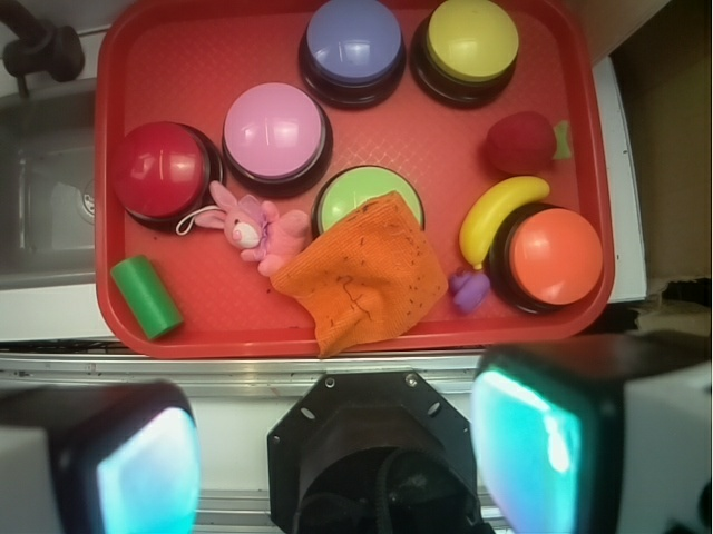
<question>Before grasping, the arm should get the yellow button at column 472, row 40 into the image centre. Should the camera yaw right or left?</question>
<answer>Right</answer>
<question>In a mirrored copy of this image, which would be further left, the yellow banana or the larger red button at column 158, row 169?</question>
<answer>The yellow banana</answer>
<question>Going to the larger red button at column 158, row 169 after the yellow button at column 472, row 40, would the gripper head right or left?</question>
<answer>Left</answer>
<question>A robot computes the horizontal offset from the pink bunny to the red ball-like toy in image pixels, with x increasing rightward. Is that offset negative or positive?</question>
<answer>Positive</answer>
